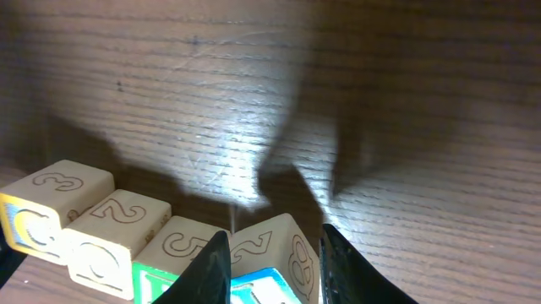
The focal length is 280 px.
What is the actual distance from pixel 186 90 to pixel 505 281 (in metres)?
0.143

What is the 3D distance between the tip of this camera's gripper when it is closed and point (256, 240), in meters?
0.009

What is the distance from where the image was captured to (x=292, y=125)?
0.100m

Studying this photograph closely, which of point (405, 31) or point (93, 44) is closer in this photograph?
point (405, 31)

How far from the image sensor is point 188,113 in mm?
108

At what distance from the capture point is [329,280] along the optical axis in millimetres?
83

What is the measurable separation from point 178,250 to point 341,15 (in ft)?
0.340

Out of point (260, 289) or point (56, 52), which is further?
point (56, 52)

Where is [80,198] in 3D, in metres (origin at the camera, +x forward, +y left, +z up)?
(0.112, 0.077, -0.020)

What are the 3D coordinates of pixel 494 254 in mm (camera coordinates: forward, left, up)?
(102, -85, -39)

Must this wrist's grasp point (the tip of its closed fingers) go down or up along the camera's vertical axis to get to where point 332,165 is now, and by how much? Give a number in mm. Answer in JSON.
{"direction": "up", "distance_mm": 29}

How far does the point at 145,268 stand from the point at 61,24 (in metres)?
0.100

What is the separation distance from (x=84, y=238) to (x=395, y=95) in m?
0.125

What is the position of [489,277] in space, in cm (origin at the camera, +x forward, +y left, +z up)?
(10.6, -8.6, -4.9)

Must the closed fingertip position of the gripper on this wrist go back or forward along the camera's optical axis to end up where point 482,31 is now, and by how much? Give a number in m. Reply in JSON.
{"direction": "back", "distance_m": 0.017}

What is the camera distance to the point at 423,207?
0.332 feet

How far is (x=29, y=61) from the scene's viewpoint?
0.115 meters

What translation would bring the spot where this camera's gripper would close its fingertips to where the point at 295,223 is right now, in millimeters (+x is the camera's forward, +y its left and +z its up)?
(20, -12, 5)

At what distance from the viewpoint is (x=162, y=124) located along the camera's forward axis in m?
0.112

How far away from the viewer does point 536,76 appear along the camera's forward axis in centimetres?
7.9

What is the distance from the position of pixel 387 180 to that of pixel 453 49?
0.153 feet

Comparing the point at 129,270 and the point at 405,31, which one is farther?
the point at 129,270

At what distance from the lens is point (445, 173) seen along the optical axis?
9.5cm

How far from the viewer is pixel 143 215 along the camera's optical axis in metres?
0.117

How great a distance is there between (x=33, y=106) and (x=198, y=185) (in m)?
0.085
